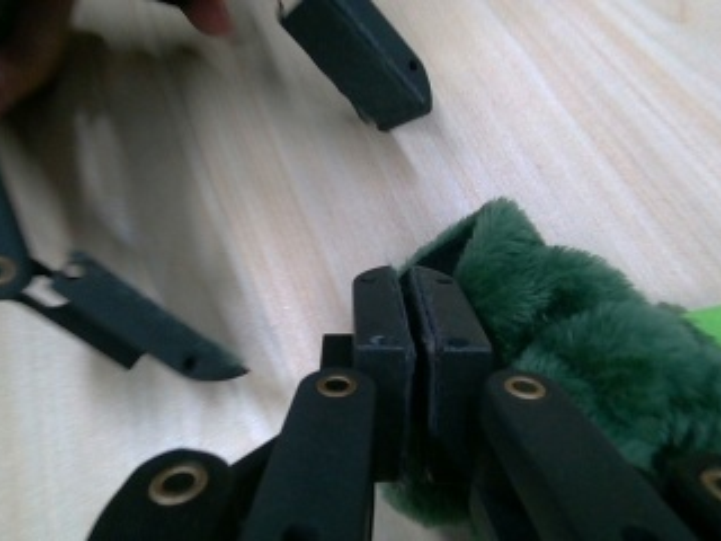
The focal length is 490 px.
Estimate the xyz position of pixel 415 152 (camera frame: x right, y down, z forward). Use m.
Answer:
(0.016, -0.034, 0.141)

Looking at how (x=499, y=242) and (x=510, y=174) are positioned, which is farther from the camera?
(x=510, y=174)

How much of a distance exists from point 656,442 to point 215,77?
6.06 inches

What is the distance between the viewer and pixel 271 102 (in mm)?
153

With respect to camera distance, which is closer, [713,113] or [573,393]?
[573,393]

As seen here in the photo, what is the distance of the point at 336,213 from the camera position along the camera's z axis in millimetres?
135

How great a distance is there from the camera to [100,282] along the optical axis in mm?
88

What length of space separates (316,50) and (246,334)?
7.5 cm

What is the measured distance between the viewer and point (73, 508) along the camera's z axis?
10.9 cm

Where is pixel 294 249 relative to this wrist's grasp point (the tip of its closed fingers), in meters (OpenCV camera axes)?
(-0.025, -0.012, 0.019)

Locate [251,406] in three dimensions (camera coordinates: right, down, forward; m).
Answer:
(-0.026, 0.032, 0.115)

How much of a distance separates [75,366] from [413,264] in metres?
0.089

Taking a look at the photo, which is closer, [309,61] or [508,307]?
[508,307]

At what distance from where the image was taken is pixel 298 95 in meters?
0.153

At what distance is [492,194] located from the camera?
13.3 centimetres

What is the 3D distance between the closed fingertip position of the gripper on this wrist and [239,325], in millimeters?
40

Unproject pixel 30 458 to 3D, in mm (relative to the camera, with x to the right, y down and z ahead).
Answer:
(-79, 45, 115)

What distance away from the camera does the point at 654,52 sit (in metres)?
0.148

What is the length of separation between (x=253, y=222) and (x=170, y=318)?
0.047 meters

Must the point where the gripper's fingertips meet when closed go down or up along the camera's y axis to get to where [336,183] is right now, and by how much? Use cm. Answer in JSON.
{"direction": "up", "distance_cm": 3.1}

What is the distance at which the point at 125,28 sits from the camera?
0.173 meters

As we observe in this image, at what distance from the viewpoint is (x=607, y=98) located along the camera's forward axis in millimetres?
143

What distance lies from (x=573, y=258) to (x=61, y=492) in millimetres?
121

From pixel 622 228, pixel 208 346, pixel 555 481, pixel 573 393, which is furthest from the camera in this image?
pixel 622 228

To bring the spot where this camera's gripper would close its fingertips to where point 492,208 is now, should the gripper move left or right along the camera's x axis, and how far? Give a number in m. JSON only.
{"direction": "right", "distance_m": 0.018}

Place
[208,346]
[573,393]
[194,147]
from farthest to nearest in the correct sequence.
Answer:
[194,147], [208,346], [573,393]

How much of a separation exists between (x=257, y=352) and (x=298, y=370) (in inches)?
0.45
